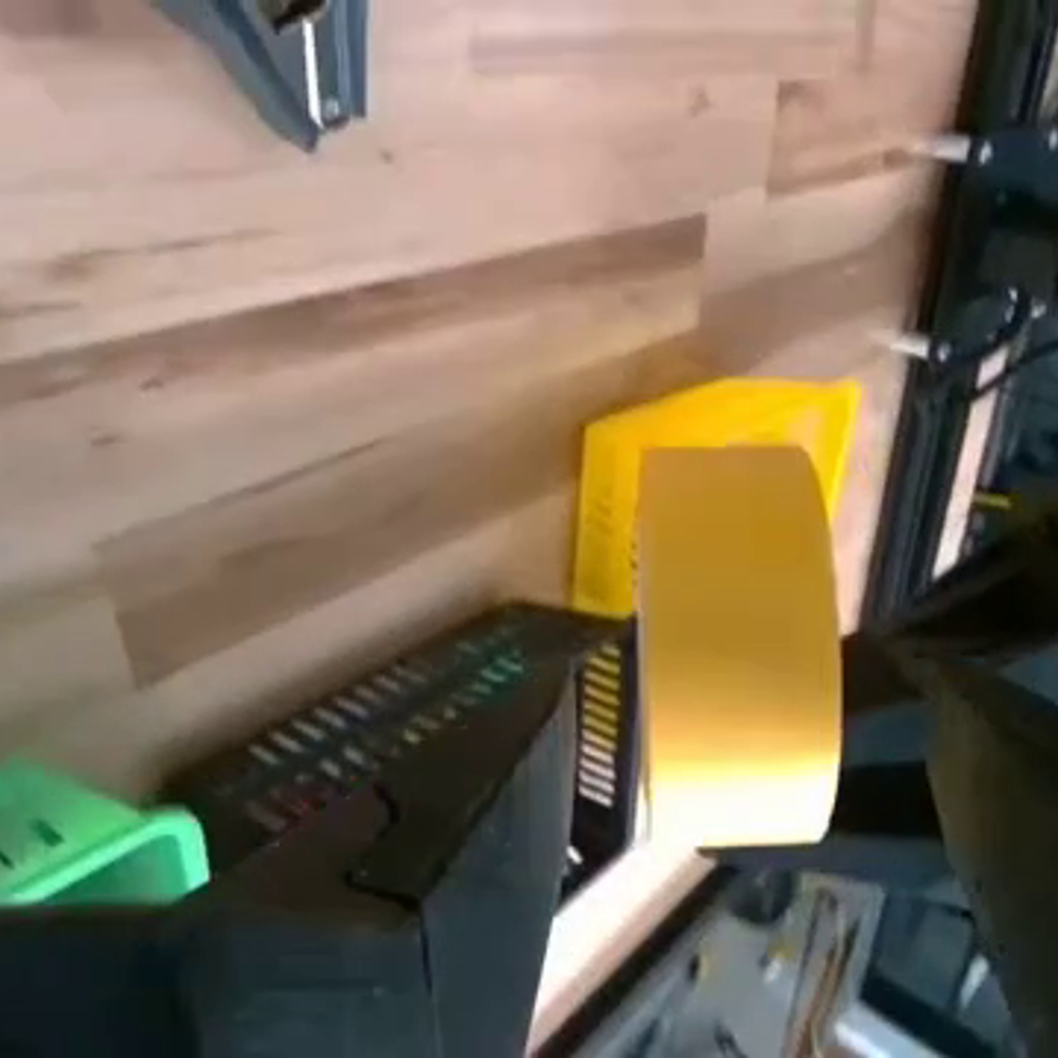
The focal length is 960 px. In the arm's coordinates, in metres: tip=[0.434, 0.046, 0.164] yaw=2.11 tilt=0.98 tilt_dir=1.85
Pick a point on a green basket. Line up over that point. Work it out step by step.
Green basket: pixel (4, 839)
Spot straight below the gripper: (630, 635)
Offset right in the image ≈ -0.047 m
Offset up in the image ≈ -0.078 m
Image right, in the arm's axes = (cos(yaw), sin(yaw)) = (cos(2.11), sin(2.11)) = (-0.513, 0.858)
Image up, in the arm's axes = (-sin(yaw), cos(yaw)) = (-0.858, -0.513)
Move = offset right × image right + offset up × image up = -0.047 × (-0.513, 0.858) + (-0.078) × (-0.858, -0.513) = (0.091, 0.000) m
Goal = tip + move = (0.434, 0.046) + (0.091, 0.000) = (0.525, 0.046) m
Distance to move = √(0.091² + 0.000²) = 0.091 m
Lined up to begin with (within 0.02 m)? 0.091 ≥ 0.02, so no
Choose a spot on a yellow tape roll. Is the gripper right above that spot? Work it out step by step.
Yellow tape roll: pixel (736, 586)
Spot straight below the gripper: (630, 635)
Offset right in the image ≈ 0.013 m
Offset up in the image ≈ 0.003 m
Image right, in the arm's axes = (cos(yaw), sin(yaw)) = (cos(2.11), sin(2.11)) = (-0.513, 0.858)
Image up, in the arm's axes = (-sin(yaw), cos(yaw)) = (-0.858, -0.513)
Move = offset right × image right + offset up × image up = 0.013 × (-0.513, 0.858) + 0.003 × (-0.858, -0.513) = (-0.009, 0.010) m
Goal = tip + move = (0.434, 0.046) + (-0.009, 0.010) = (0.425, 0.056) m
Distance to move = √((-0.009)² + 0.010²) = 0.013 m
Lined up (within 0.02 m)? 0.013 < 0.02, so yes
